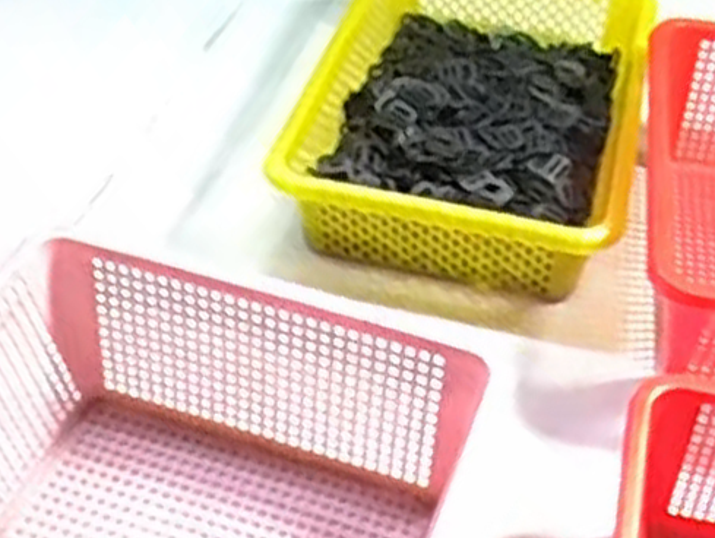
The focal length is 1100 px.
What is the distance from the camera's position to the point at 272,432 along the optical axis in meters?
0.702

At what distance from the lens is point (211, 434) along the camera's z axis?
0.710 meters

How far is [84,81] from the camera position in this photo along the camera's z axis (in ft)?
3.254

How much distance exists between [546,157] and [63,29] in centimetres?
47.8

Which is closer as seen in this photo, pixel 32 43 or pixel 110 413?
pixel 110 413

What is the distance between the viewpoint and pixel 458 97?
0.897 m

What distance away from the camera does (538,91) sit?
2.979 ft

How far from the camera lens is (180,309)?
2.203 ft

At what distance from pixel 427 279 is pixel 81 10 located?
1.558 ft

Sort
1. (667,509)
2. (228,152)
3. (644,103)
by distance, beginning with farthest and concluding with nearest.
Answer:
(228,152) > (644,103) > (667,509)

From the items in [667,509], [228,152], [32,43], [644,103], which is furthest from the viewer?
[32,43]

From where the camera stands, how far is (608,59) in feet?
3.267

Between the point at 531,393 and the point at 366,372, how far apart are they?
0.516ft

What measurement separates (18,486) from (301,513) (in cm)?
17.3

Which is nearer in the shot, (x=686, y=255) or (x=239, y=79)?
(x=686, y=255)

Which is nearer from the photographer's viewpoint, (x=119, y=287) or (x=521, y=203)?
(x=119, y=287)

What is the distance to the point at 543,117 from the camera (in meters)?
0.882

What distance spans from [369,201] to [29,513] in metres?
0.297

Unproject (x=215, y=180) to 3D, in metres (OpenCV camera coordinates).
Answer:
(-0.113, -0.071, 0.886)

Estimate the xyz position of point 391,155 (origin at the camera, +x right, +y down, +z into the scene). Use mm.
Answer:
(26, -89, 857)

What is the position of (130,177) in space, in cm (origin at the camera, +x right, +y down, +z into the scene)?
(-18.2, -7.4, 89.8)

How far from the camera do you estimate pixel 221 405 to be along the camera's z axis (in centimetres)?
70.7

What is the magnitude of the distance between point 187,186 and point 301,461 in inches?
11.13
